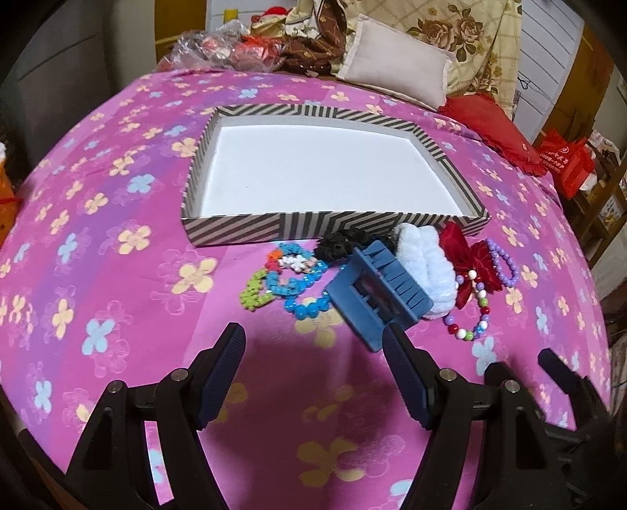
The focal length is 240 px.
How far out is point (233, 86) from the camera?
43.3cm

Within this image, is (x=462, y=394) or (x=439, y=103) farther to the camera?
(x=439, y=103)

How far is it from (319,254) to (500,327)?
0.685 feet

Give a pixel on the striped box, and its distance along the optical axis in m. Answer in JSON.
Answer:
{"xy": [235, 231], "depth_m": 0.183}

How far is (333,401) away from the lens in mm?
147

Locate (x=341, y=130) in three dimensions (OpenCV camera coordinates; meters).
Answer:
(0.043, -0.209, 0.337)

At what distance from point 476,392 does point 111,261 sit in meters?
0.281

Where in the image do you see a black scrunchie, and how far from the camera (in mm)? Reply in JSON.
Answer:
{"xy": [340, 241], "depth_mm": 196}

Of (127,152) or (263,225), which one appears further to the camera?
(127,152)

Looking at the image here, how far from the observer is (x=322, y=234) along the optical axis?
0.685 ft

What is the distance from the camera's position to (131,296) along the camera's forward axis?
160 millimetres

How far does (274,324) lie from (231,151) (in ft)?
0.734

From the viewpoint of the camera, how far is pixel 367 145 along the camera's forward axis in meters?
0.323

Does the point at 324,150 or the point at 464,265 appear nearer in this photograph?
the point at 464,265

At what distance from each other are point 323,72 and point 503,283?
83.7 centimetres

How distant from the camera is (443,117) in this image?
0.486 m

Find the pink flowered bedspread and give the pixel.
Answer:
(98, 275)

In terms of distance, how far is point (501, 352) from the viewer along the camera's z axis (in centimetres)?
17.9

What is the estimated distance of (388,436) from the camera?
0.135m

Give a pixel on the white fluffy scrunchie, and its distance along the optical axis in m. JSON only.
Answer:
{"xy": [427, 259], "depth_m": 0.176}

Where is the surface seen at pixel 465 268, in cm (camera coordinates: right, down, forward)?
(14.8, 0.5, 20.2)

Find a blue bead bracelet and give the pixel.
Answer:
(304, 309)
